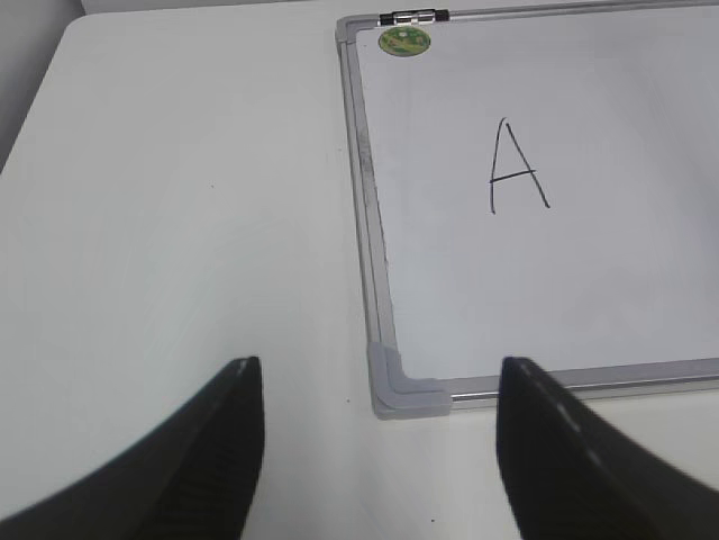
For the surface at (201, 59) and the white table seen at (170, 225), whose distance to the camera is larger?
surface at (201, 59)
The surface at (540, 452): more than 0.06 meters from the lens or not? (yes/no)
yes
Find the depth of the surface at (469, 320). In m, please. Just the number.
0.388
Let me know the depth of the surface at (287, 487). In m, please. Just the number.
0.329
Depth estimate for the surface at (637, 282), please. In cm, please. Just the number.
40.0
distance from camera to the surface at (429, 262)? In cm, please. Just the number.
42.0
